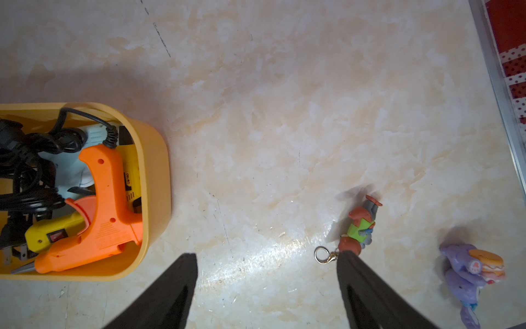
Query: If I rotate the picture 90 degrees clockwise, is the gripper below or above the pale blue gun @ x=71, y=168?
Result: Below.
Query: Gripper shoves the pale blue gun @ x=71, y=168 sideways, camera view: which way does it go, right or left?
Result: Left.
